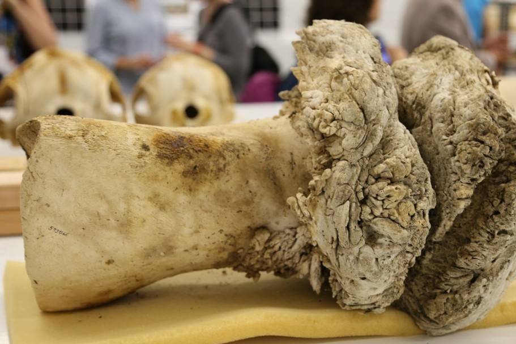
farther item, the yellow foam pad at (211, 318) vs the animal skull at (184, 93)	The animal skull
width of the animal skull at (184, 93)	13.7 centimeters
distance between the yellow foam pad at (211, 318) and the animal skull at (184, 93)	72.2 centimeters
